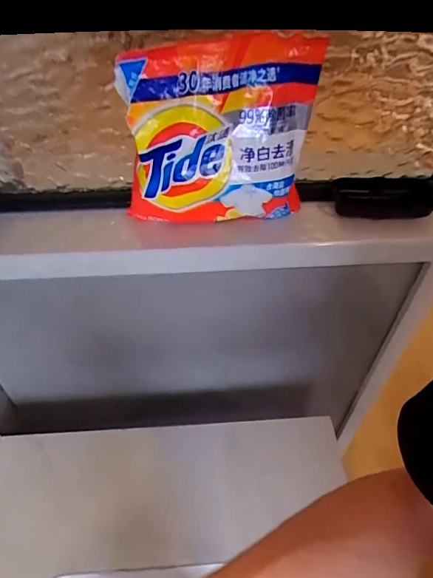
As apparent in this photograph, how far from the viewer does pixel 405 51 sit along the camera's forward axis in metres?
0.389

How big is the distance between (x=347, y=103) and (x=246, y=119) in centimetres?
10.4

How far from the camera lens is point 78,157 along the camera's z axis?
460mm

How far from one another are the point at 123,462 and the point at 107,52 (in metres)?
0.511

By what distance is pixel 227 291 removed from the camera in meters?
0.536

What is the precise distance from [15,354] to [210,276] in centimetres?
29.6

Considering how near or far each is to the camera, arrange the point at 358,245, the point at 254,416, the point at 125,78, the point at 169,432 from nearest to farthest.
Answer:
the point at 125,78, the point at 358,245, the point at 169,432, the point at 254,416

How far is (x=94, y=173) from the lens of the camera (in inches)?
18.92

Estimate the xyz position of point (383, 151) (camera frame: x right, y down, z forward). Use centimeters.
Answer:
(18.3, -15.1, 47.6)

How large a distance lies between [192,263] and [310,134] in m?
0.181

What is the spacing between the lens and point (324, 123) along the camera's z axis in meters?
0.435

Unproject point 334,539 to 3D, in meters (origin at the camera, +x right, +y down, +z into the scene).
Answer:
(0.098, 0.209, 0.362)

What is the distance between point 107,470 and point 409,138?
567 millimetres

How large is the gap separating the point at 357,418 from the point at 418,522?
387mm

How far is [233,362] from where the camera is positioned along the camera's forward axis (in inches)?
26.62

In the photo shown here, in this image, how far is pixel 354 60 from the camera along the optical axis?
0.383m

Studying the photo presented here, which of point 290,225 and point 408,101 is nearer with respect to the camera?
point 408,101

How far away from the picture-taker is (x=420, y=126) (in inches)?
17.87

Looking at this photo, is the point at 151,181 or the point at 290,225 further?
the point at 290,225

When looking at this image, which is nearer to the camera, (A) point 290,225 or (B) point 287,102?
(B) point 287,102

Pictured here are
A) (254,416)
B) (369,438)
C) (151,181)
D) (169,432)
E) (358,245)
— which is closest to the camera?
(151,181)

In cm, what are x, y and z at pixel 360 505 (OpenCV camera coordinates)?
(12.6, 19.1, 38.2)

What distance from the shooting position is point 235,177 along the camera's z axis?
437mm
